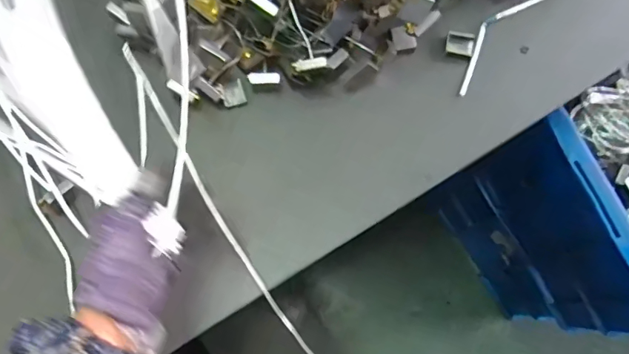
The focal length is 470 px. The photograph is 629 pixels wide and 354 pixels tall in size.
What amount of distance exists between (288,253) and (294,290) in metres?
0.705

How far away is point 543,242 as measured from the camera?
84.4 centimetres

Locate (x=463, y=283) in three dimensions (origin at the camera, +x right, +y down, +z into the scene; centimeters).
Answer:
(37.7, 27.3, 120.9)

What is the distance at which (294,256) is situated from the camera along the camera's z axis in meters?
0.516

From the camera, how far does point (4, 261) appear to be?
1.878 ft

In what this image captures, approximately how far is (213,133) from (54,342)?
29.3 centimetres

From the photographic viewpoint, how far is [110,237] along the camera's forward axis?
33.6 centimetres

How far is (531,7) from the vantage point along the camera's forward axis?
0.586 meters

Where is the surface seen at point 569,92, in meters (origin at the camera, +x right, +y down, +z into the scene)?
(0.285, -0.093, 0.560)

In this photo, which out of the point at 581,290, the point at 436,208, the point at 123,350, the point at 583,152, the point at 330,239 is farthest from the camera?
the point at 436,208

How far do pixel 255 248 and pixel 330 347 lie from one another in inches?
29.00

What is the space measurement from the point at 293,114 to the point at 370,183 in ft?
0.400

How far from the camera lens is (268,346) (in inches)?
42.12

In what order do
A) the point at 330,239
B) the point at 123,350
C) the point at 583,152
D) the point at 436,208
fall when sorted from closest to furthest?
1. the point at 123,350
2. the point at 330,239
3. the point at 583,152
4. the point at 436,208

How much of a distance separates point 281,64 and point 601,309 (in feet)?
1.961

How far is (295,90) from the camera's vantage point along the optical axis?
1.835 ft

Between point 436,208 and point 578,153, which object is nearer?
point 578,153

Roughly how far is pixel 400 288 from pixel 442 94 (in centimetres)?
75.5

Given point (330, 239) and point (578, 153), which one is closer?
point (330, 239)

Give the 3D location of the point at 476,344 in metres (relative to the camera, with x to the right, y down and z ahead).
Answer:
(0.400, 0.417, 1.166)

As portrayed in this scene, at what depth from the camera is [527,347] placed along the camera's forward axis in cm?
113.3

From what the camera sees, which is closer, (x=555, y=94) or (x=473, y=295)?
(x=555, y=94)

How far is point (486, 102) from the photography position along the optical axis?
55.5 centimetres
